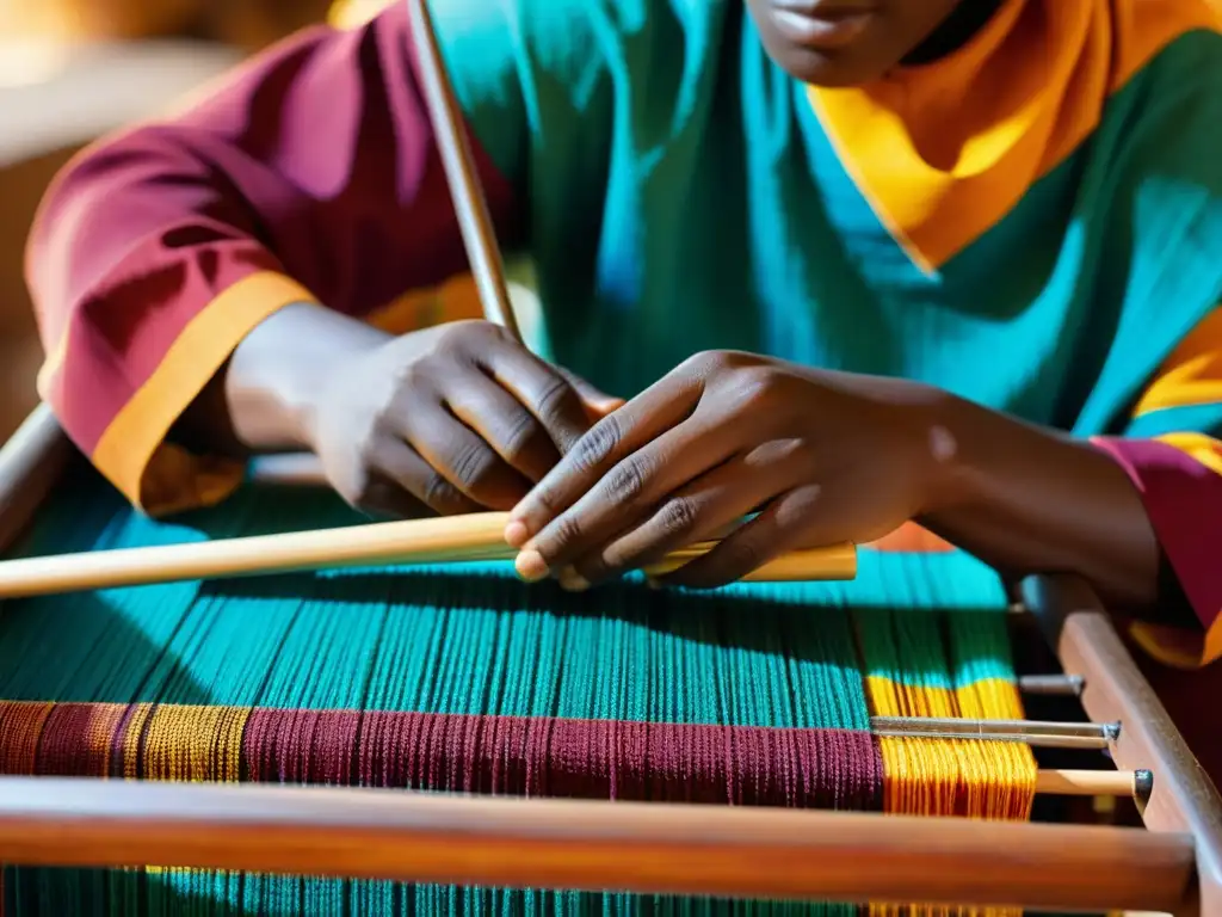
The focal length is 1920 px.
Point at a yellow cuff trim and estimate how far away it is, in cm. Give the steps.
Pixel: (174, 394)
Edge pixels: (131, 502), (263, 271)
Size in pixels = √((263 − 131)² + (502 − 271)²) = 266 px
Real size ≈ 11.0 cm
Distance = focal length × real size ÷ size in pixels = 1920 × 11.0 ÷ 266 = 79.4 cm
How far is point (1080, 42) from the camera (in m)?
0.82
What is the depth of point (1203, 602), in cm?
75.1
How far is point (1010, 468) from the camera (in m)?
0.73
